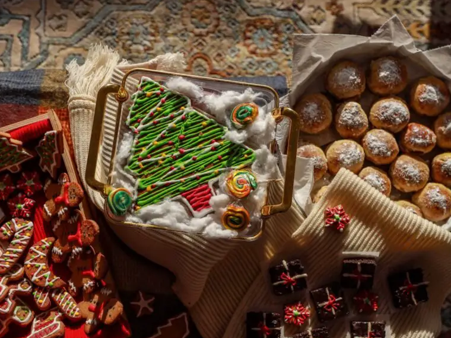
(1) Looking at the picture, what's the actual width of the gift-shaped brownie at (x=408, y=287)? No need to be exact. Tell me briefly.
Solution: In reality, the gift-shaped brownie at (x=408, y=287) is 5 cm wide.
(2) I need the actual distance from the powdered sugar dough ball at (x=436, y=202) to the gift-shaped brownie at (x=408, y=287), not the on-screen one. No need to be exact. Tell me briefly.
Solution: The powdered sugar dough ball at (x=436, y=202) and the gift-shaped brownie at (x=408, y=287) are 14 cm apart.
